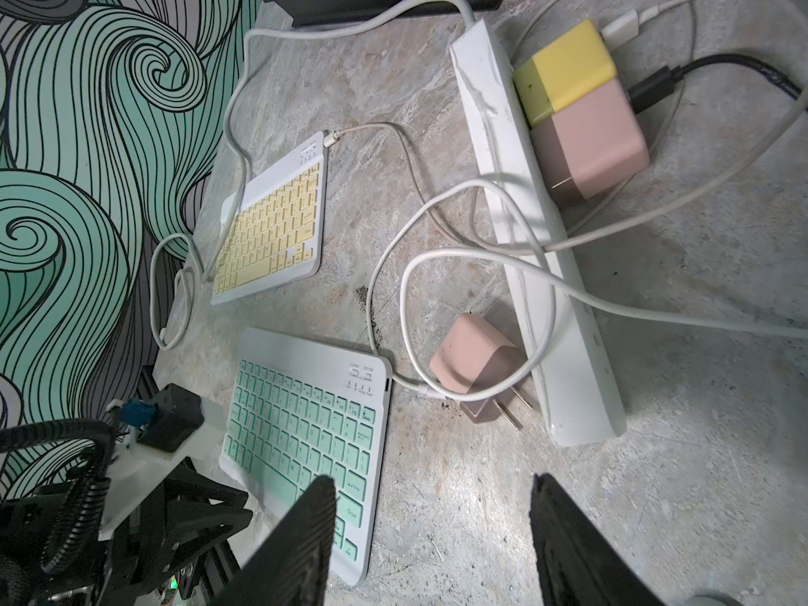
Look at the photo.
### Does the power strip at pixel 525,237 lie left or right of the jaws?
Right.

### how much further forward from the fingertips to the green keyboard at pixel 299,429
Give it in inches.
Roughly 6.4 in.

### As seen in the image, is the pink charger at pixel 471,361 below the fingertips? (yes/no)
No.

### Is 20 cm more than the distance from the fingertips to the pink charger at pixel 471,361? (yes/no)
Yes.

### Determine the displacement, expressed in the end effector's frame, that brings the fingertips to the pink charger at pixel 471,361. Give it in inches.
Right: 0.9 in; down: 0.8 in; forward: 3.5 in.

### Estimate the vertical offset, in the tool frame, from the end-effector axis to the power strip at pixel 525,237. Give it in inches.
Up: 1.6 in.

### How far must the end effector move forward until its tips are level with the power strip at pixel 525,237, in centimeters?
Roughly 9.0 cm.

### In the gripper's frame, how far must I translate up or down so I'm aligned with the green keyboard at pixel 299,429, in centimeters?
Down: 14.8 cm.

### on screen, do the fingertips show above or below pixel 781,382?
Below.

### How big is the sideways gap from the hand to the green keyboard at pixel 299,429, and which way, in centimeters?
Left: 11.7 cm.

